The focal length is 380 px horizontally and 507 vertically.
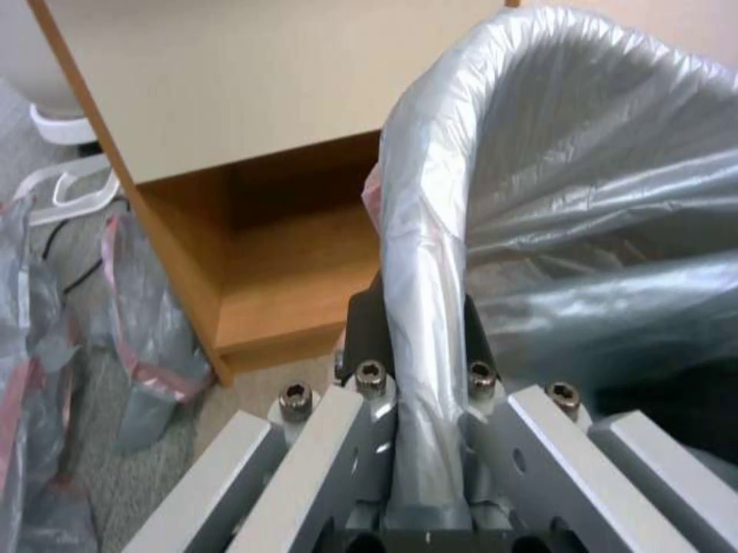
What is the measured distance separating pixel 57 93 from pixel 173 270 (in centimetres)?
69.1

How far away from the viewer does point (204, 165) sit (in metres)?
0.369

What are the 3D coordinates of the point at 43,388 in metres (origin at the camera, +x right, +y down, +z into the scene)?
(-0.396, 0.103, 0.453)

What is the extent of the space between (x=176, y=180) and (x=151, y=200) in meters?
0.070

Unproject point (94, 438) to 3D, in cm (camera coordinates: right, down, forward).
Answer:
(-39.2, 17.5, 53.2)

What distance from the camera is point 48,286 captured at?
0.579 meters

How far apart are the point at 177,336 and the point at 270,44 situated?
296 mm

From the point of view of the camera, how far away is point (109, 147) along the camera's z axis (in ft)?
1.143

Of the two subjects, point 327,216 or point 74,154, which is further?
point 74,154

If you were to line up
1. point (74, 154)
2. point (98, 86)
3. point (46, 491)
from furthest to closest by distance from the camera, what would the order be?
point (74, 154), point (46, 491), point (98, 86)

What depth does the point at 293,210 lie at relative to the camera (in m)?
0.661

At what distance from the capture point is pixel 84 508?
0.467 meters

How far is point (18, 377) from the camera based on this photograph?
42.3cm

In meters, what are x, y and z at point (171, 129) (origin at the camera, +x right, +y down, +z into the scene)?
(-0.182, -0.101, 0.346)

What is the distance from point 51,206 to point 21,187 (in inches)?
4.77

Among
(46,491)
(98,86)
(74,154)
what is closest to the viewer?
(98,86)

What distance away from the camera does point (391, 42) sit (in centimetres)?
32.8

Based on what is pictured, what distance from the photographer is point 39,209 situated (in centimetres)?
84.7

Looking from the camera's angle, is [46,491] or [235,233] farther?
[235,233]

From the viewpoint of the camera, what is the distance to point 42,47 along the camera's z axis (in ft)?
2.554

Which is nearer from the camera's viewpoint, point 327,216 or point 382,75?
point 382,75

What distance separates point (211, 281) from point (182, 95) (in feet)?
0.796

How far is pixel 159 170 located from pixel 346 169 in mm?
391
